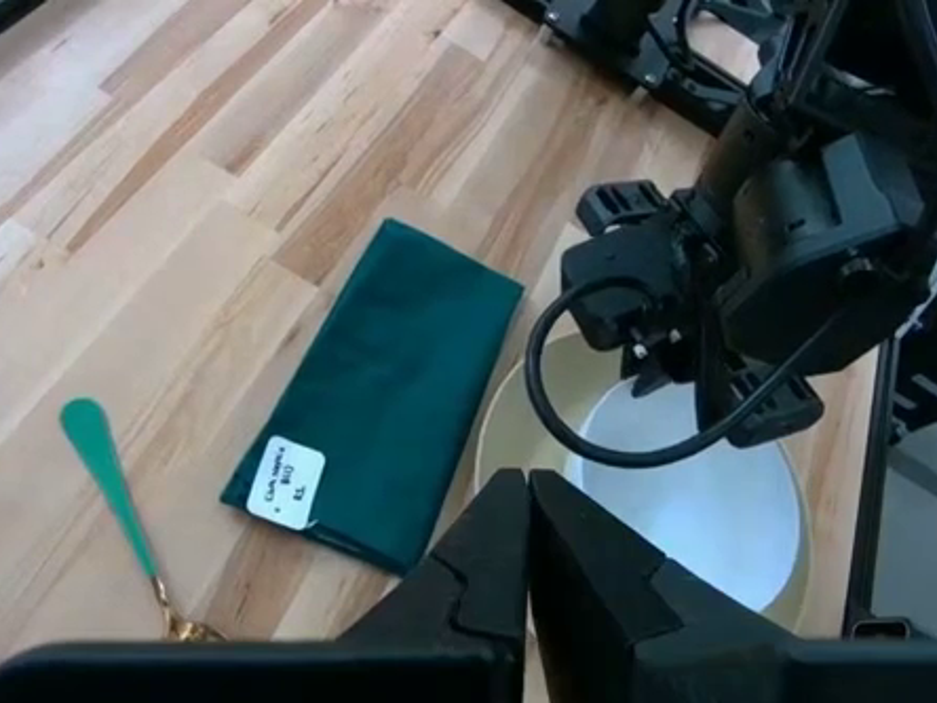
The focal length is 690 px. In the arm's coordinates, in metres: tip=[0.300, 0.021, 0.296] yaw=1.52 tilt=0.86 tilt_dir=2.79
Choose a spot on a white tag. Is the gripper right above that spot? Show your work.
White tag: pixel (285, 484)
Going straight down, the gripper lands at: (313, 658)
Offset right in the picture ≈ -0.027 m
Offset up in the picture ≈ 0.091 m
Picture right, in the arm's axes = (cos(yaw), sin(yaw)) = (cos(1.52), sin(1.52)) = (0.051, 0.999)
Picture up, in the arm's axes = (-sin(yaw), cos(yaw)) = (-0.999, 0.051)
Move = offset right × picture right + offset up × picture up = -0.027 × (0.051, 0.999) + 0.091 × (-0.999, 0.051) = (-0.092, -0.022) m
Goal = tip + move = (0.300, 0.021) + (-0.092, -0.022) = (0.208, -0.001) m
Length of the move = √((-0.092)² + (-0.022)²) = 0.095 m
Lined up (within 0.02 m)? 0.095 ≥ 0.02, so no
